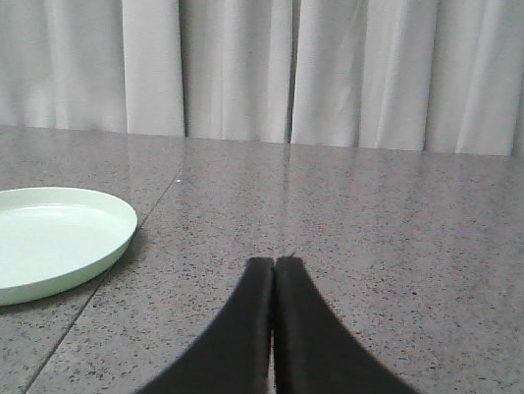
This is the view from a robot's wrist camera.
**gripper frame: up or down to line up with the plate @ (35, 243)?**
You'd move down.

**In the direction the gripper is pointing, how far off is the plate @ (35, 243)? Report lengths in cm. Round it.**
26 centimetres.

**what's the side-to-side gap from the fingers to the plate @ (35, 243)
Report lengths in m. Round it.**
0.20 metres left, roughly.

